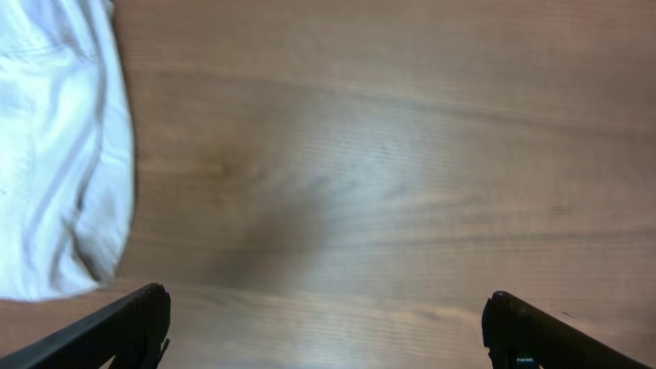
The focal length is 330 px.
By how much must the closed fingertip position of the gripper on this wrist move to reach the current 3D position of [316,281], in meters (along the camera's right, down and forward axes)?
(-0.012, 0.064, 0.244)

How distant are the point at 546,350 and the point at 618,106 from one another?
428mm

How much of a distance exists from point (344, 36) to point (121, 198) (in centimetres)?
26.5

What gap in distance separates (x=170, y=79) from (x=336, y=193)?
19.6 centimetres

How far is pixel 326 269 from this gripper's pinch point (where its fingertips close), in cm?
25.0

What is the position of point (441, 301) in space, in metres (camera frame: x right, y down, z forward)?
(0.119, 0.124, 0.353)

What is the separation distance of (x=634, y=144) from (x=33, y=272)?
608mm

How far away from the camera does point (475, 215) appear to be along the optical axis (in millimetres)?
355

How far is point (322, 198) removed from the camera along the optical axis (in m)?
0.338

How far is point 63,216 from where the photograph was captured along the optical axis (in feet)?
0.897

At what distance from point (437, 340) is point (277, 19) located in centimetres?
37.1

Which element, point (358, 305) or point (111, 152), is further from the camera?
point (358, 305)

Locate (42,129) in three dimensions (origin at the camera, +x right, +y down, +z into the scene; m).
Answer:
(-0.231, -0.045, 0.265)

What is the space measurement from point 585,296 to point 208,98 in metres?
0.460

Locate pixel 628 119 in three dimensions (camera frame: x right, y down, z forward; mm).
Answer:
(337, -75, 371)

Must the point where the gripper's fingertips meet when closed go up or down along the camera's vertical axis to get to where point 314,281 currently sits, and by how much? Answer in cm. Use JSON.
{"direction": "down", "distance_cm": 6.3}

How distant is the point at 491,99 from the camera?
354mm

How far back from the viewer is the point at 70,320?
316 mm

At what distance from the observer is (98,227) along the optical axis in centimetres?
29.8

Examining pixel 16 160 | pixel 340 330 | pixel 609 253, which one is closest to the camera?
pixel 16 160

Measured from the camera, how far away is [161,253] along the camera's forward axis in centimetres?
32.3

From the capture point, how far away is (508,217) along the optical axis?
1.178 ft

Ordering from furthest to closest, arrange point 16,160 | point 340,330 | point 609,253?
point 609,253 → point 340,330 → point 16,160

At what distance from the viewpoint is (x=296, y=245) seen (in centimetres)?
33.6

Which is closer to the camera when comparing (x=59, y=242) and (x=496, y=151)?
(x=59, y=242)

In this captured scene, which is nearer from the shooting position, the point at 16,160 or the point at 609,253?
the point at 16,160

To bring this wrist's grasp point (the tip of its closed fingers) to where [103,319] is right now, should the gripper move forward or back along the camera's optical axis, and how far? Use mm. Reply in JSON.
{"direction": "back", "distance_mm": 26}
